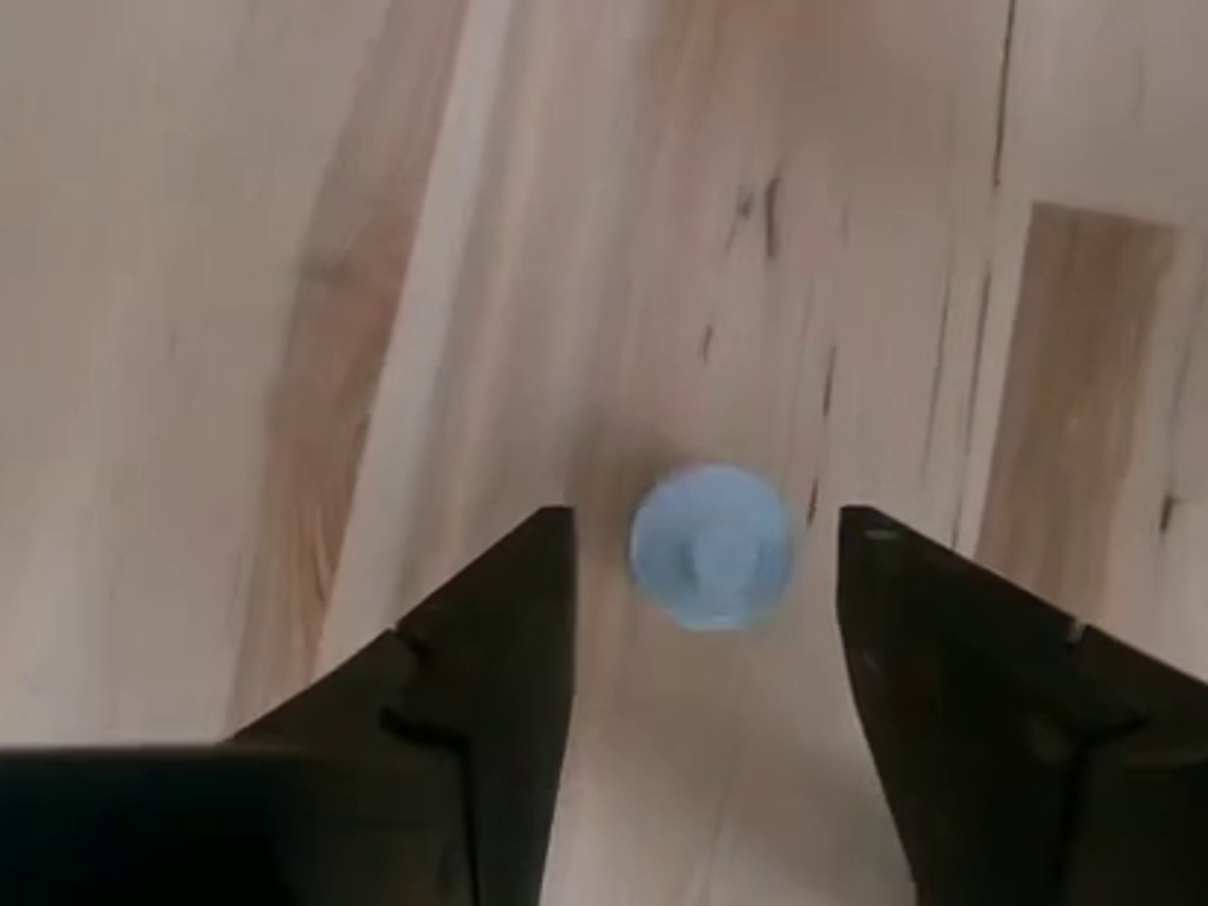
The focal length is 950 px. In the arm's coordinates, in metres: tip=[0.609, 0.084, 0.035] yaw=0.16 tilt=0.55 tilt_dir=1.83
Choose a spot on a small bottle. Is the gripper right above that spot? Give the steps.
Small bottle: pixel (711, 535)
Going straight down, the gripper lands at: (716, 542)
Gap right in the picture ~ -0.001 m
Gap up in the picture ~ 0.001 m
Picture right, in the arm's axes = (cos(yaw), sin(yaw)) = (cos(0.16), sin(0.16)) = (0.987, 0.159)
Picture up, in the arm's axes = (-sin(yaw), cos(yaw)) = (-0.159, 0.987)
Move = gap right * picture right + gap up * picture up = -0.001 * (0.987, 0.159) + 0.001 * (-0.159, 0.987) = (-0.001, 0.001) m
Goal = tip + move = (0.609, 0.084) + (-0.001, 0.001) = (0.608, 0.085) m
Length of the move = sqrt((-0.001)**2 + 0.001**2) = 0.001 m
Lined up (within 0.02 m)? 0.001 < 0.02, so yes
